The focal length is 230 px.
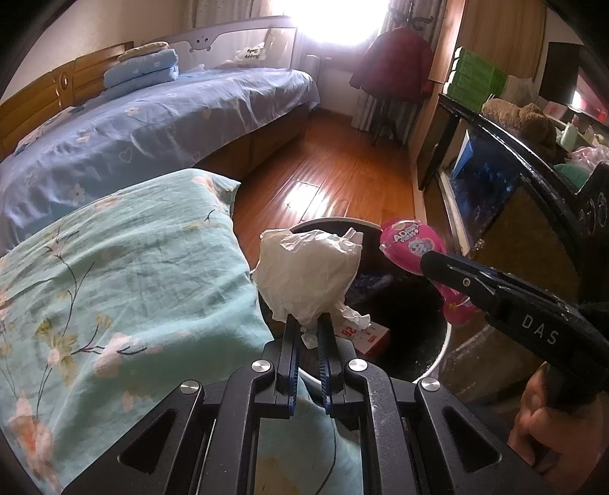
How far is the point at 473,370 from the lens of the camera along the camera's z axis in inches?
15.89

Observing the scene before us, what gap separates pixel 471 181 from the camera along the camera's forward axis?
59.8 cm

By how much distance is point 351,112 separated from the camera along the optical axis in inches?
77.46

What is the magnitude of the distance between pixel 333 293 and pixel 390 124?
7.423 ft

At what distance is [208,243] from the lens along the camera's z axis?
0.644 ft

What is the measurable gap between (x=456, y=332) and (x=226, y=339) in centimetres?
58.4

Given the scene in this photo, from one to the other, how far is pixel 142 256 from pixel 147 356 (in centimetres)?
9.9

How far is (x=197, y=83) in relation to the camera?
574 mm

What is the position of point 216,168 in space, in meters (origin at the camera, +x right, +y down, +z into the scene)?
(-0.338, -0.339, 0.763)

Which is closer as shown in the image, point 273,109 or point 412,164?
point 273,109

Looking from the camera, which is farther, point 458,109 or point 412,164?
point 412,164

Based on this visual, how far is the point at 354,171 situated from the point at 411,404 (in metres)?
1.427

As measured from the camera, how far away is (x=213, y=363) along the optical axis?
131 mm

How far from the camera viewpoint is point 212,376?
127 millimetres

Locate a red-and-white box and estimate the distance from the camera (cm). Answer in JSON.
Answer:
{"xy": [364, 335], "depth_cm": 27.0}

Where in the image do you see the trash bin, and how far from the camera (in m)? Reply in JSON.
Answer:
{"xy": [443, 345], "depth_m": 0.183}

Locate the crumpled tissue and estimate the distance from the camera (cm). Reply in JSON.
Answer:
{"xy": [308, 278], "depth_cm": 10.2}

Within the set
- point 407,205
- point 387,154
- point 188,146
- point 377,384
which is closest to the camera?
point 377,384

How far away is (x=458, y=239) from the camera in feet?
1.906

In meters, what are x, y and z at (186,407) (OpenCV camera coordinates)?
(-0.036, 0.043, 0.053)
